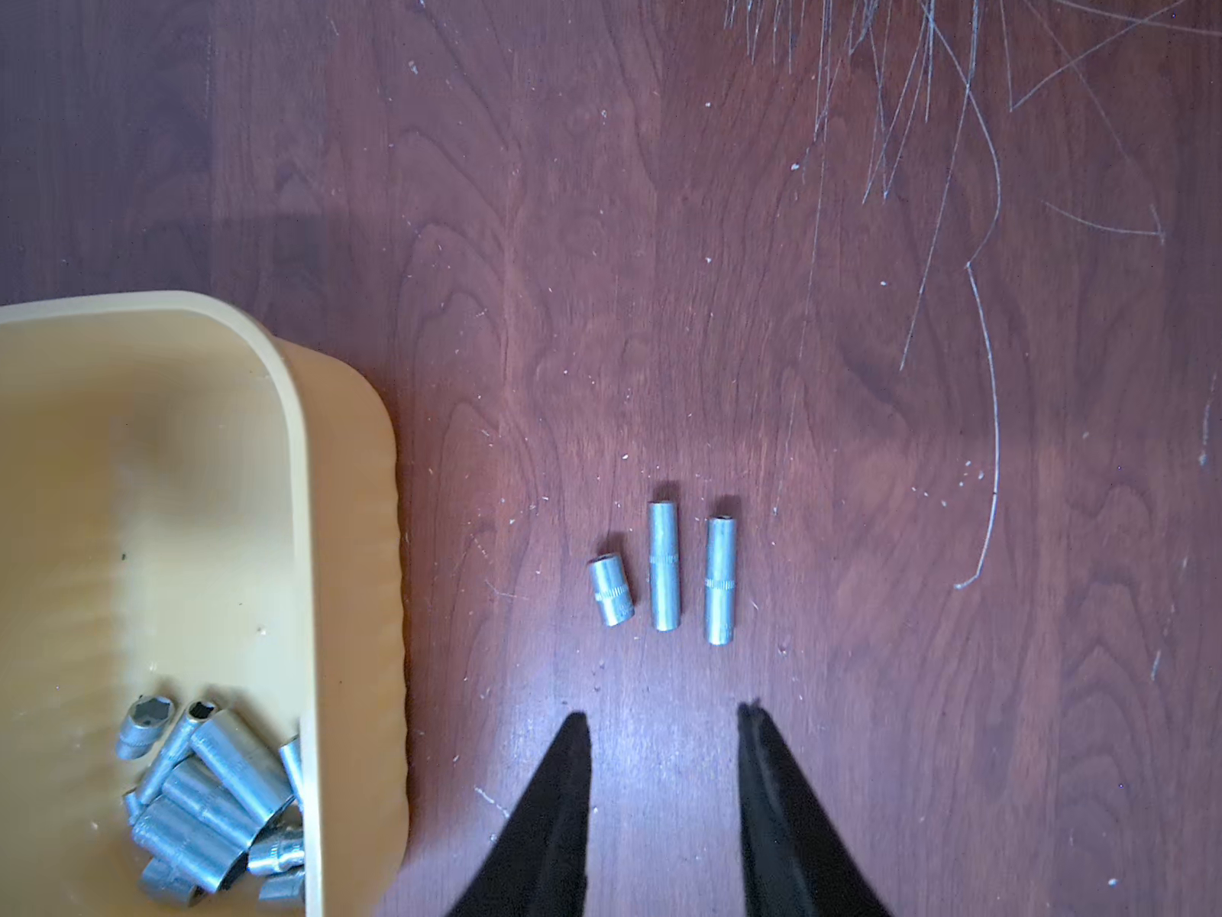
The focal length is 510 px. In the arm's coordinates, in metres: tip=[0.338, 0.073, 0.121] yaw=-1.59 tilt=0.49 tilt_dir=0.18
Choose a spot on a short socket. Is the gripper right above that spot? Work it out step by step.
Short socket: at (606, 568)
Going straight down, the gripper lands at: (706, 599)
Gap right in the image: about -0.038 m
Gap up in the image: about 0.010 m
Image right, in the arm's axes = (cos(yaw), sin(yaw)) = (cos(-1.59), sin(-1.59)) = (-0.019, -1.000)
Image up, in the arm's axes = (-sin(yaw), cos(yaw)) = (1.000, -0.019)
Move = gap right * image right + gap up * image up = -0.038 * (-0.019, -1.000) + 0.010 * (1.000, -0.019) = (0.011, 0.038) m
New position = tip + move = (0.338, 0.073) + (0.011, 0.038) = (0.349, 0.111) m
Distance to move = sqrt(0.011^2 + 0.038^2) = 0.040 m
Lined up (within 0.02 m)? 0.040 >= 0.02, so no
